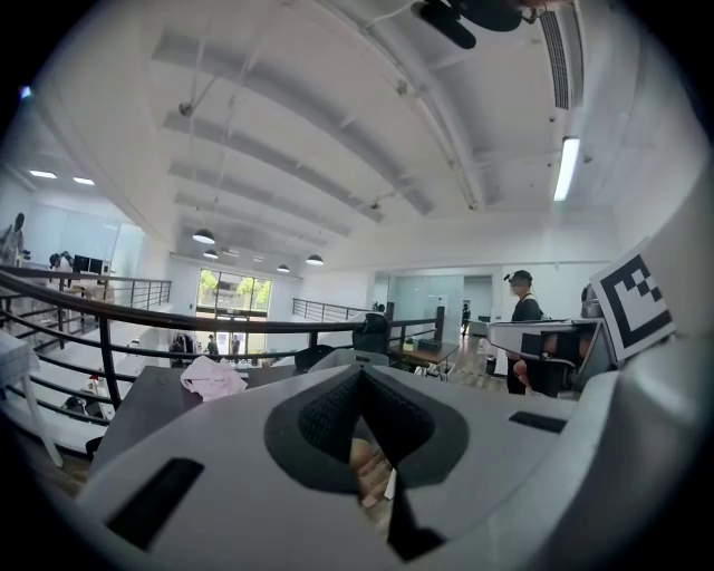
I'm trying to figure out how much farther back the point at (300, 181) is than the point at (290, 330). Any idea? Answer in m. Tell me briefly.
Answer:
Looks like 2.10 meters.
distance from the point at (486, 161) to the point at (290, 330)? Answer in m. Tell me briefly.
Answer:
Straight line: 3.37 meters.
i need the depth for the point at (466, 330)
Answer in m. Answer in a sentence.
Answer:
It's 4.69 meters away.
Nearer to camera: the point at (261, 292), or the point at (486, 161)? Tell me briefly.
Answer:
Looks like the point at (486, 161).
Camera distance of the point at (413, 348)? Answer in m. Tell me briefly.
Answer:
About 1.73 meters from the camera.
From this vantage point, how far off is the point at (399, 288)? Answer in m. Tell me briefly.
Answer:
About 6.12 meters from the camera.
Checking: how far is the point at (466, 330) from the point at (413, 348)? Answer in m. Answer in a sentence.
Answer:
It comes to 4.16 meters.
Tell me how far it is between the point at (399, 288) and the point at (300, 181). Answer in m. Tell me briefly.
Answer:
Around 4.69 meters.
